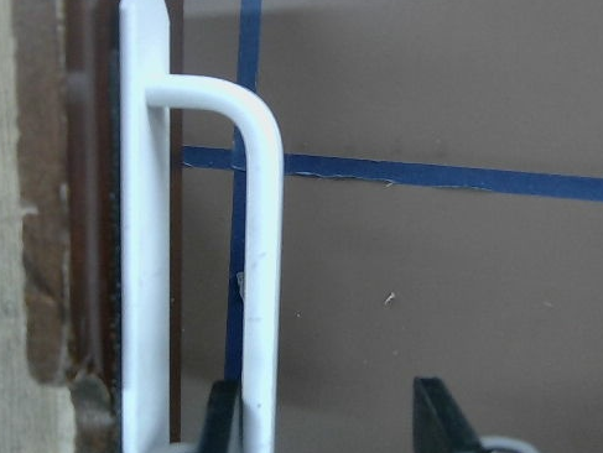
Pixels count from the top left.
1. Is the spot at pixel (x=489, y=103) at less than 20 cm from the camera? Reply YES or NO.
NO
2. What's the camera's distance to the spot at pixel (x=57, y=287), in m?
0.106 m
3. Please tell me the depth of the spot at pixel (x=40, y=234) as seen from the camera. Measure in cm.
10.5 cm
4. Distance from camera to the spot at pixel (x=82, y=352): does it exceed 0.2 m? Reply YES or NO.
NO
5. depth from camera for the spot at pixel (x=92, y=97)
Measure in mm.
109 mm
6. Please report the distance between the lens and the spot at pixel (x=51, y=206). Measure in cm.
10.4 cm
